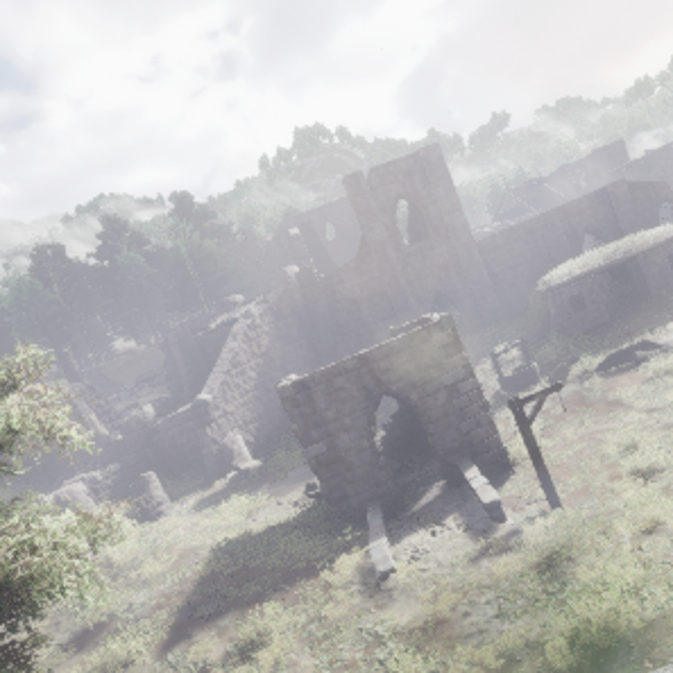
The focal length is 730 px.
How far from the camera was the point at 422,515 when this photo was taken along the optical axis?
71.3 ft

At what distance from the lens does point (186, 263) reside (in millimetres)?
52268

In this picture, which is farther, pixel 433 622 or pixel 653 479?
pixel 653 479

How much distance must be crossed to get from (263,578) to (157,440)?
2022 cm

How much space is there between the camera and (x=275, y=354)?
41.1 metres

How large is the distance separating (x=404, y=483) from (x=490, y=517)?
766 centimetres

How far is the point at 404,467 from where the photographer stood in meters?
28.0

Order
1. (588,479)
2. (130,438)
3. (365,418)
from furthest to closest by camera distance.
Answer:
(130,438), (365,418), (588,479)

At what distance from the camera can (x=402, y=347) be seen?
2318cm

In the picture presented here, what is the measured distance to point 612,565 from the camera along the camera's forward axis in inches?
540

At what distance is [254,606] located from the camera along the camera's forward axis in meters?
18.9

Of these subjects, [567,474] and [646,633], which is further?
[567,474]

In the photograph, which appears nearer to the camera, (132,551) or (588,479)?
(588,479)

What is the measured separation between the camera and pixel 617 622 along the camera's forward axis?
39.6ft

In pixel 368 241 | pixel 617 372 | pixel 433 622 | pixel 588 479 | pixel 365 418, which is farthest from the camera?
pixel 368 241

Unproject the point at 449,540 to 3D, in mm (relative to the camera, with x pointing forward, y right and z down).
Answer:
(18098, 2946, 5312)

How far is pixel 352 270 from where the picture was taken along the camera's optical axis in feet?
144

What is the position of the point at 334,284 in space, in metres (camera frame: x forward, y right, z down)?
(43.89, 0.17, -2.83)

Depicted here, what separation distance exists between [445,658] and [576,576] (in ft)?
10.4

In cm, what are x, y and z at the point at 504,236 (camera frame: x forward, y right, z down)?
(4348, 1025, -587)

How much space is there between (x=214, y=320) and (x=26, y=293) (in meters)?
43.8

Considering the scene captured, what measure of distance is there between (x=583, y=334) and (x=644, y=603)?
23975 millimetres

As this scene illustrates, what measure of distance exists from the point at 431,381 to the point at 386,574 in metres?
7.62
